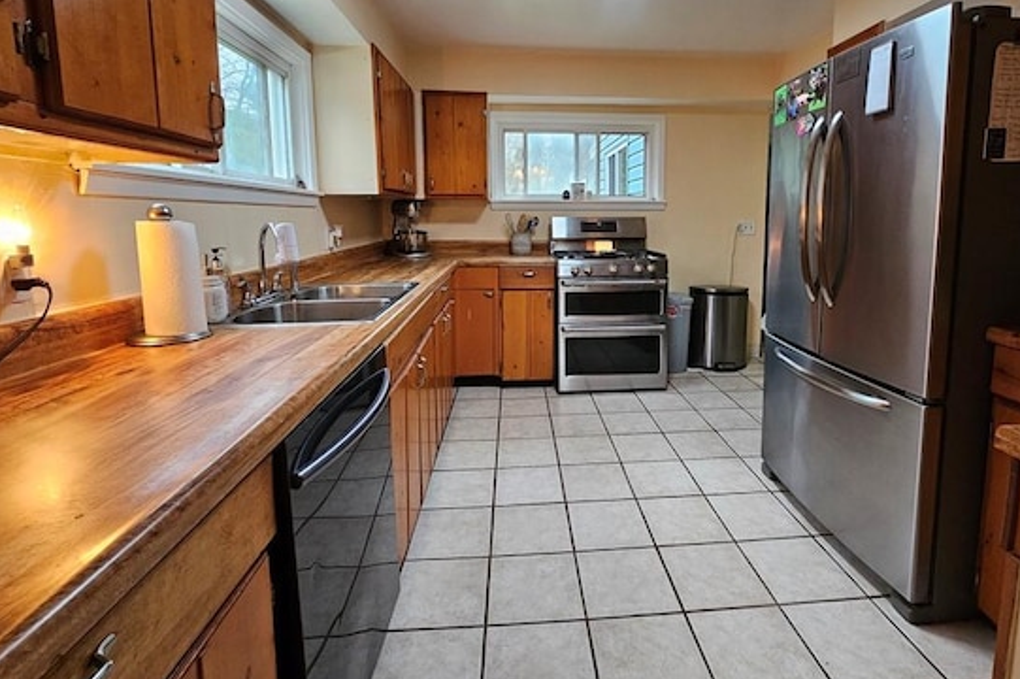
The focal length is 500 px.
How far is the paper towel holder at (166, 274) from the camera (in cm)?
122.9
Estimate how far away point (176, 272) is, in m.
1.230
